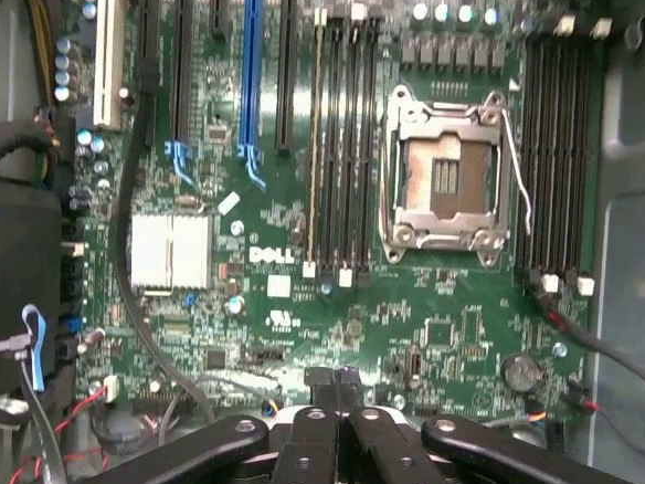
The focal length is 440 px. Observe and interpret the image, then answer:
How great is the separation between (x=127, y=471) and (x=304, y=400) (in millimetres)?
186

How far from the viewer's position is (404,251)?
0.846 ft

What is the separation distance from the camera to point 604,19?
10.17 inches

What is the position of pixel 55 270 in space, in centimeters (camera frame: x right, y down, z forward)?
(-14.2, 1.5, 22.6)

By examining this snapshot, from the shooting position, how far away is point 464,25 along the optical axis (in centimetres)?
25.4

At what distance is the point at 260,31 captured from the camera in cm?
25.0

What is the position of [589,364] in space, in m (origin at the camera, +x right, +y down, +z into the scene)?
(0.159, 0.073, 0.259)

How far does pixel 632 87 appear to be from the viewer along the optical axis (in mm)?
243

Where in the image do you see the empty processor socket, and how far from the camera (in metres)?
(444,171), 0.255 metres

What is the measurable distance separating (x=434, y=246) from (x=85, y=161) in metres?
0.211

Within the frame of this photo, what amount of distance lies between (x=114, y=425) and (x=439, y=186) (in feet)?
0.789

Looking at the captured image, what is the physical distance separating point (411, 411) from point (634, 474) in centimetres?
11.5

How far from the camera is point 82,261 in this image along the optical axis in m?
0.255

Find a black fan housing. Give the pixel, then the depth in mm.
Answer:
[6, 288], 190 mm

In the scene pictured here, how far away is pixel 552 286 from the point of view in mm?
240

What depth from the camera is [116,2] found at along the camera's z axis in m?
0.242
